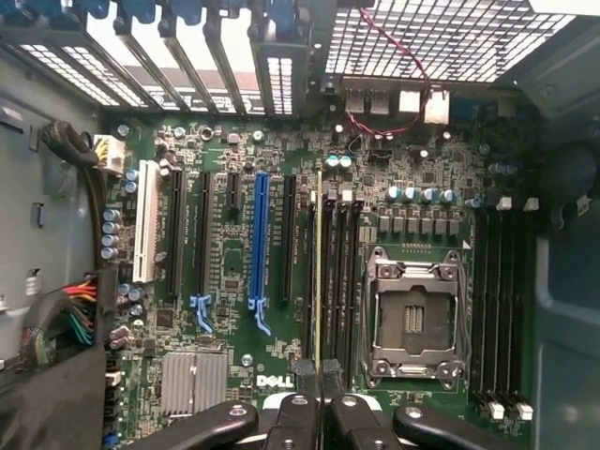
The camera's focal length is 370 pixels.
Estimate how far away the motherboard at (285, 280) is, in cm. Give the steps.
Actual size ≈ 29.0 cm
Opposite edges: (119, 279), (511, 282)
Size in pixels = √((511 - 119)² + (282 - 279)²) = 392 px
Distance = focal length · actual size / size in pixels = 370 · 29.0 / 392 = 27.4 cm
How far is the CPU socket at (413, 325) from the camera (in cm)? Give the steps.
Actual size ≈ 8.3 cm
Opposite edges: (411, 377), (417, 263)
Size in pixels = √((417 - 411)² + (377 - 263)²) = 114 px
Distance = focal length · actual size / size in pixels = 370 · 8.3 / 114 = 26.9 cm
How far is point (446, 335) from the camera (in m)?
0.272
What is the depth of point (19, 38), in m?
0.174
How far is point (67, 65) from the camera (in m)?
0.199
